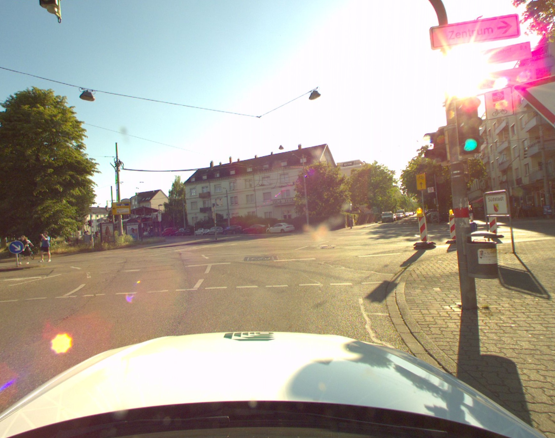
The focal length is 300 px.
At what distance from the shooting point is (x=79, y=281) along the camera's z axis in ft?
28.5

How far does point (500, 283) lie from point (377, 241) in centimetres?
1074

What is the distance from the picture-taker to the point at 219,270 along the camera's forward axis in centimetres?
930

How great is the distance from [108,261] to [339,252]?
10654mm

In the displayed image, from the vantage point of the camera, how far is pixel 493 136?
53572 millimetres

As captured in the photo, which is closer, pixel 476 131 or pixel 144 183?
pixel 476 131

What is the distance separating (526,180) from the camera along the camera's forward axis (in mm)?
38695

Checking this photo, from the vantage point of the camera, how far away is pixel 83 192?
28.4 meters

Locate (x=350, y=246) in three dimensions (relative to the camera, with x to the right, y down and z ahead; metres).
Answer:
(3.36, 1.29, 14.87)

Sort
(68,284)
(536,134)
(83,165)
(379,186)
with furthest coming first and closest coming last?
(379,186) > (536,134) > (83,165) > (68,284)

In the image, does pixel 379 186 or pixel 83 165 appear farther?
pixel 379 186

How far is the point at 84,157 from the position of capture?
1214 inches

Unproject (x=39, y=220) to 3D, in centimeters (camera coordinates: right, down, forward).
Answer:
(-2172, 10, 2545)

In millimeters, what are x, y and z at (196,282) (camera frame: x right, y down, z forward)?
(-2066, 1574, 7493)

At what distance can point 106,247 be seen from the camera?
2756 cm

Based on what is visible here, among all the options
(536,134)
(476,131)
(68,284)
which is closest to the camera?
(476,131)

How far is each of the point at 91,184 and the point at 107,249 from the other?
6975mm

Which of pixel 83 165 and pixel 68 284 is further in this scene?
pixel 83 165

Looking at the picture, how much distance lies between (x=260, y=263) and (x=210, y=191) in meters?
66.7

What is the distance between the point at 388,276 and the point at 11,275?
13620 mm

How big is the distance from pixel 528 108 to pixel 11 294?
11.2 metres

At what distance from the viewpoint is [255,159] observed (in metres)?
76.3

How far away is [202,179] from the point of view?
75757mm
